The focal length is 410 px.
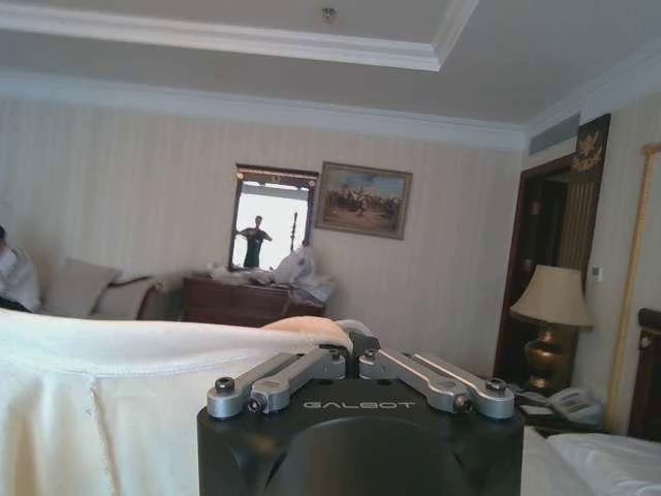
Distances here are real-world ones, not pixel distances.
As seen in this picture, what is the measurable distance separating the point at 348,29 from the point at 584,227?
1902 mm

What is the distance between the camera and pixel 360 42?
2.599 meters

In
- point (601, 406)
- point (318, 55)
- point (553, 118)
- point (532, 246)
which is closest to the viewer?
point (601, 406)

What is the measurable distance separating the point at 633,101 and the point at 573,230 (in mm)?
794

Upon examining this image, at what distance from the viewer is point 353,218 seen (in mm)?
3663

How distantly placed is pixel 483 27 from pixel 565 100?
1.171m

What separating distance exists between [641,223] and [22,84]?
16.371 ft

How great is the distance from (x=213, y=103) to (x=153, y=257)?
1529mm

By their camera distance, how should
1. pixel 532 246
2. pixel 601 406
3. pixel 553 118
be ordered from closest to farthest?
pixel 601 406, pixel 553 118, pixel 532 246

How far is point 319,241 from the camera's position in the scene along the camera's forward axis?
369.6 cm

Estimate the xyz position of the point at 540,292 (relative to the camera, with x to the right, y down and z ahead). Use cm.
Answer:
(120.9, 24.1, 227.9)

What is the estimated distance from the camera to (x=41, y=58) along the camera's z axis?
128.57 inches

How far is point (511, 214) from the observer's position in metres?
3.608

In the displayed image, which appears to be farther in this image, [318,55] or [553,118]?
[553,118]

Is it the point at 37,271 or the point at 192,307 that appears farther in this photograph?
the point at 37,271

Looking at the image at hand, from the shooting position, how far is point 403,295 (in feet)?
12.069

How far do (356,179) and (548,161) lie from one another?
1.536 m

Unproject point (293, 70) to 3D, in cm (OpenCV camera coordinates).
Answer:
(-23.7, -130.1, 292.6)

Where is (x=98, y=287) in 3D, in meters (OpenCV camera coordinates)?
(-2.042, 0.335, 3.607)

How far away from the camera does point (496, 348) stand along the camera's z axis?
11.886ft

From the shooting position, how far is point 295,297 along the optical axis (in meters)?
3.190

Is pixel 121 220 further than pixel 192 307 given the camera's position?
Yes

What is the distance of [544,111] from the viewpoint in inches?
122.41
